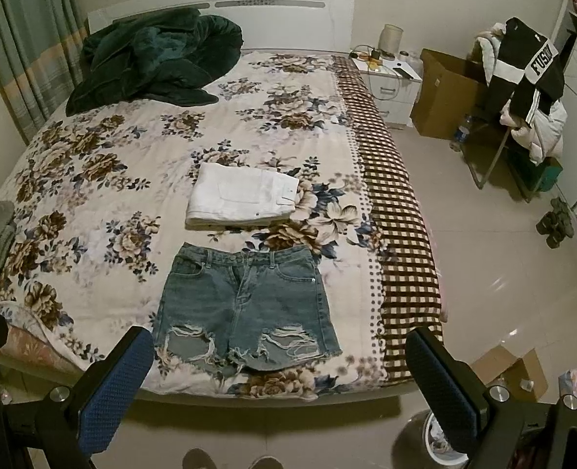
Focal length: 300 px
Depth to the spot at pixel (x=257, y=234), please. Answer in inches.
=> 37 in
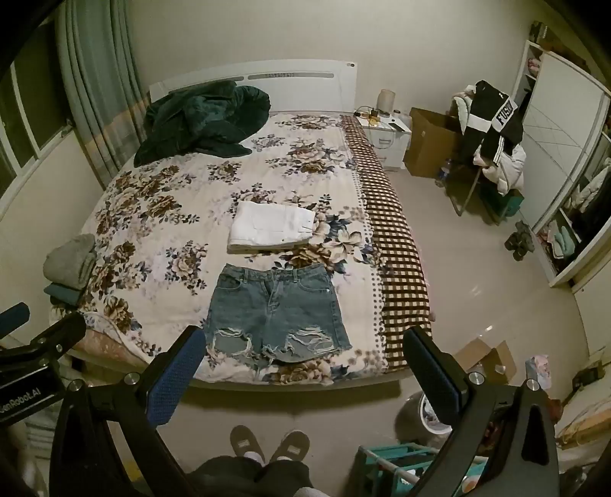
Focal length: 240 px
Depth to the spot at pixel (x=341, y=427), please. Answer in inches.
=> 37 in
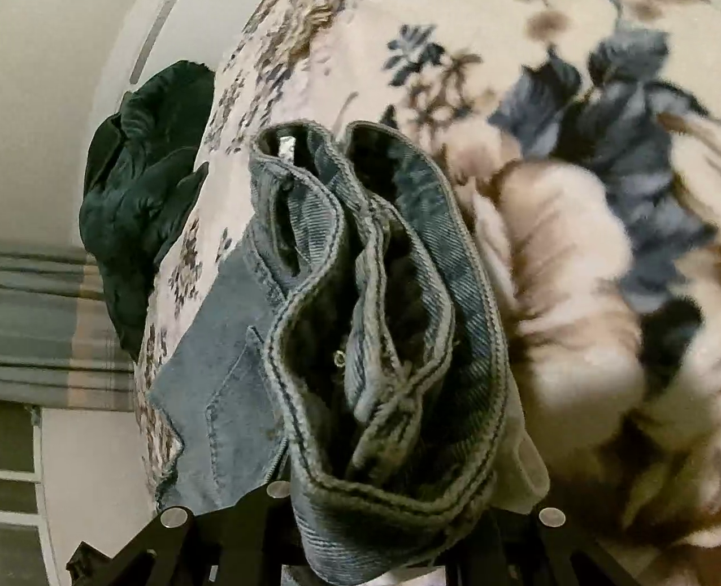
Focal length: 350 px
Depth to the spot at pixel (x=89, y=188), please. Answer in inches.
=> 39 in
